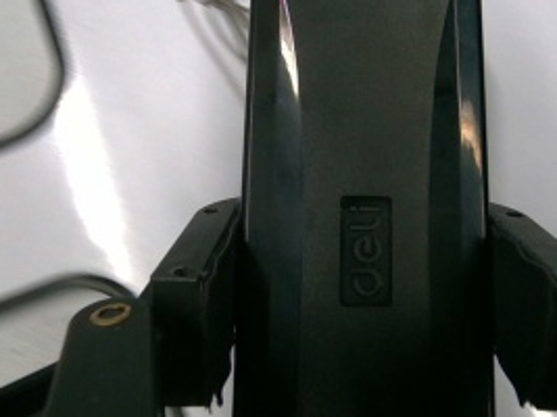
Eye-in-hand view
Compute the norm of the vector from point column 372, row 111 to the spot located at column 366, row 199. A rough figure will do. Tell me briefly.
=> That's roughly 16mm.
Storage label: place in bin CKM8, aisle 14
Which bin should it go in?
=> CKM8
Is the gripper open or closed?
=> It is partly open, with its fingers on either side of an object.
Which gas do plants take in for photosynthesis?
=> Carbon dioxide
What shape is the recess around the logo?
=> A rounded rectangle
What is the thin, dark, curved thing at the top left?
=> A cable
